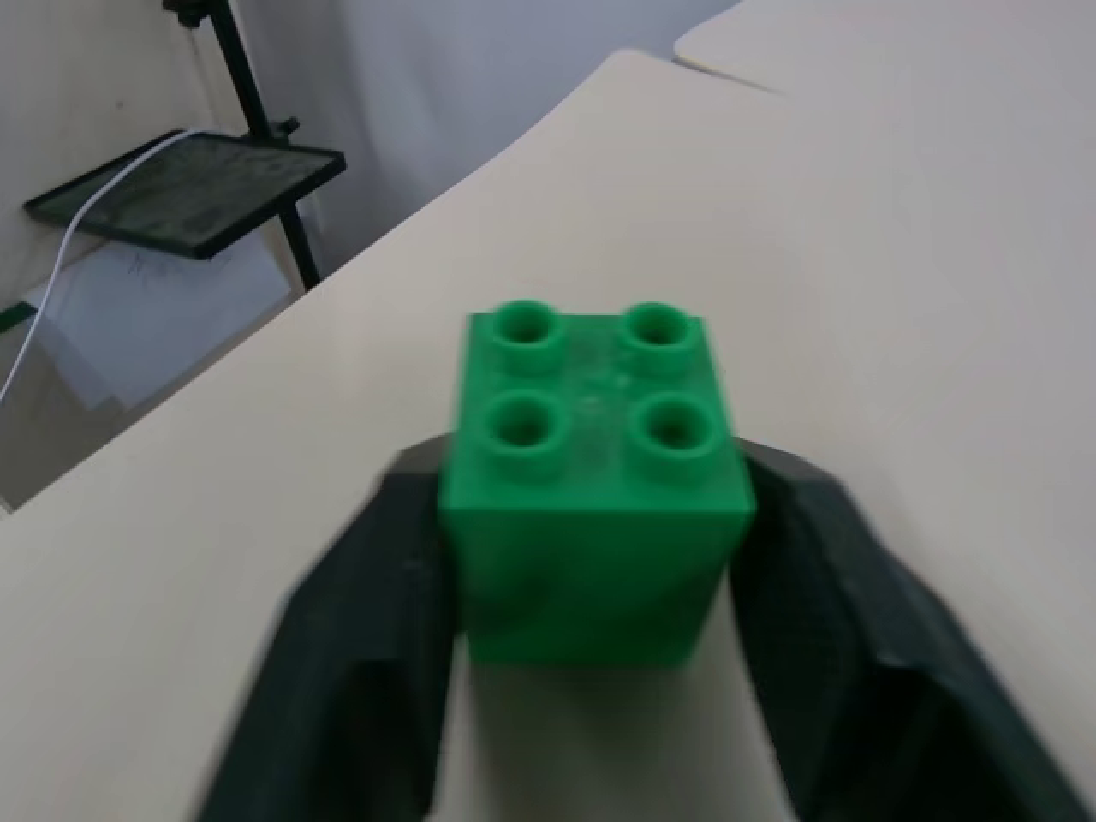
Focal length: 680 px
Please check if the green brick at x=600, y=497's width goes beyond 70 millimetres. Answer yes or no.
No.
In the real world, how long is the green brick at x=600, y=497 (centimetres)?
From one end to the other, the green brick at x=600, y=497 is roughly 4.6 centimetres.
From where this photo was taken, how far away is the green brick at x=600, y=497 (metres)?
The distance from the camera to the green brick at x=600, y=497 is 0.070 metres.
